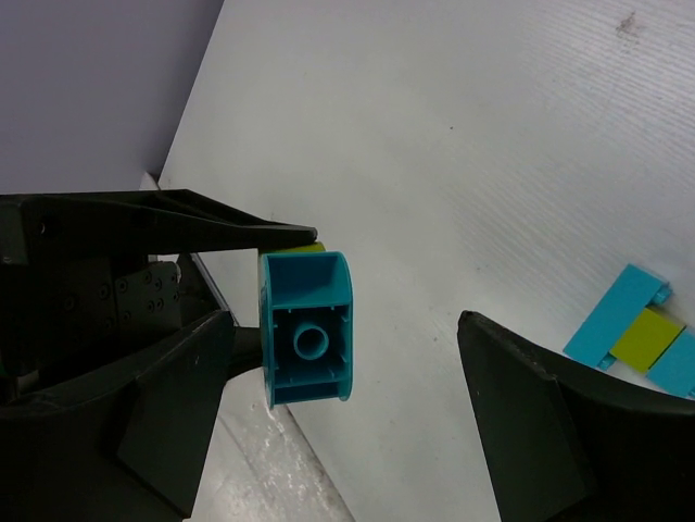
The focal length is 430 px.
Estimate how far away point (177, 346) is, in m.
0.108
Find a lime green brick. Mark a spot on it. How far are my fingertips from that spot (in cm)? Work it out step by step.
Where the fingertips would meet: pixel (343, 319), depth ≈ 14.9 cm
Lime green brick: pixel (653, 332), depth ≈ 22.5 cm
Ahead = object depth - fingertip depth = 22.5 - 14.9 = 7.6 cm
Right of the fingertips ≈ 16.5 cm
Down from the fingertips ≈ 1.8 cm
Straight-line distance = √(ahead² + right² + down²) = √(7.6² + 16.5² + 1.8²) = 18.3 cm
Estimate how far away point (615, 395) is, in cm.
7.3
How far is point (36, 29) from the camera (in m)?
0.511
